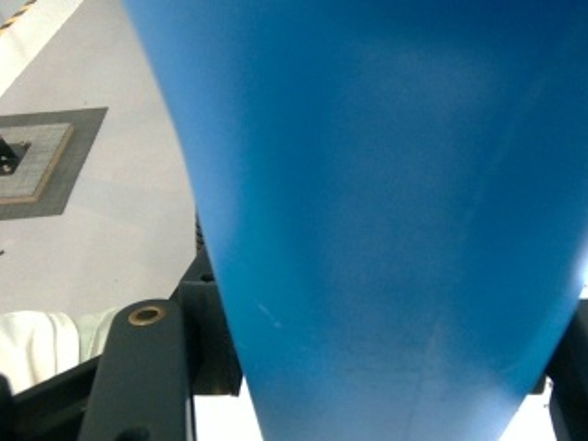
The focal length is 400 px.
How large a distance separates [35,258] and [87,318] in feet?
2.619

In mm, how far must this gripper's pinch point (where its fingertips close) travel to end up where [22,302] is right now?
1136

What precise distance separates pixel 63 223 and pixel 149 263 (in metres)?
0.322

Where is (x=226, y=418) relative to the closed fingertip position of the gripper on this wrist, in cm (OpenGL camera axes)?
(-5.8, -12.0, -14.5)

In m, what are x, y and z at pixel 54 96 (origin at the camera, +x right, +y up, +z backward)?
(-0.943, 0.490, -1.622)

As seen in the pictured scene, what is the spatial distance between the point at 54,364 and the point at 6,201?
3.526 ft

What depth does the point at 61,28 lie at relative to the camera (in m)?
2.067

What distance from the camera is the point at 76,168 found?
1.316m

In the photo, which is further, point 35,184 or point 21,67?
point 21,67

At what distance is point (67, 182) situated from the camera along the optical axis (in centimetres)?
127.0

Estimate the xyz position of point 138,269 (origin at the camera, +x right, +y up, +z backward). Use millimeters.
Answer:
(-395, -125, -1044)

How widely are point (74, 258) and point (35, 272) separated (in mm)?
95

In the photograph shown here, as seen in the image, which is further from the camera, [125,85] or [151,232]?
[125,85]

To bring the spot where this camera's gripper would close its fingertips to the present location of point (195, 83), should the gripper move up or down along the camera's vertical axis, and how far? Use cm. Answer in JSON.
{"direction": "up", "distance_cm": 2.1}

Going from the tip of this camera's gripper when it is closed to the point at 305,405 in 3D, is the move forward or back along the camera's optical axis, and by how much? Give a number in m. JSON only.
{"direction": "back", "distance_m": 0.039}

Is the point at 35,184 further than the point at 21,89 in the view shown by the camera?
No

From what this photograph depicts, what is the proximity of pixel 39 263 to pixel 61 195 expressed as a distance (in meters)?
0.244

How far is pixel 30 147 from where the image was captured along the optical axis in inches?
53.89

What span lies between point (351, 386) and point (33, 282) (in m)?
1.187

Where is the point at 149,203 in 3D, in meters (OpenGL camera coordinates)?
(-0.420, 0.051, -1.195)

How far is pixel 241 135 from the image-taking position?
0.142 ft

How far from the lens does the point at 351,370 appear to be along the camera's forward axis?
6.3 centimetres

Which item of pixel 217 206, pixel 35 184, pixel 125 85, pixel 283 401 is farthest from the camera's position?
pixel 125 85

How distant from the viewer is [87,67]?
177.3 cm

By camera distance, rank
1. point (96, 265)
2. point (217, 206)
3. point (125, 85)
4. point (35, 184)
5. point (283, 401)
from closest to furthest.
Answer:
1. point (217, 206)
2. point (283, 401)
3. point (96, 265)
4. point (35, 184)
5. point (125, 85)

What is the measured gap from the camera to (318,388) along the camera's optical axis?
0.068 metres

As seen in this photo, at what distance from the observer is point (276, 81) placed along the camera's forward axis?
3.9 cm
